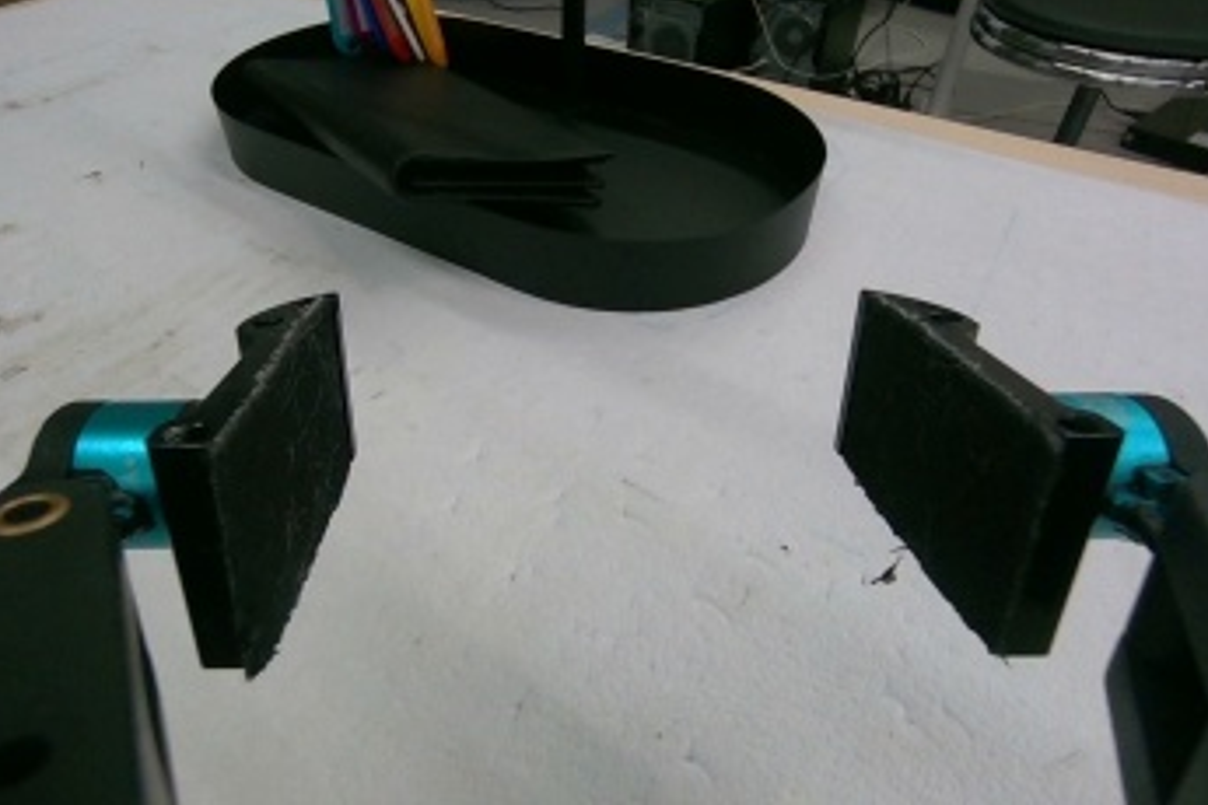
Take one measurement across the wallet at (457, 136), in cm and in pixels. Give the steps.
Physical size: about 13.3 cm
Edge pixels: (294, 118), (607, 153)
Size in pixels = sqrt((607 - 294)^2 + (153 - 118)^2) = 315 px
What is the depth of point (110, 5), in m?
0.563
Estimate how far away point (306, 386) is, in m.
0.097
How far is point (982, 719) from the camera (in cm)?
16.3
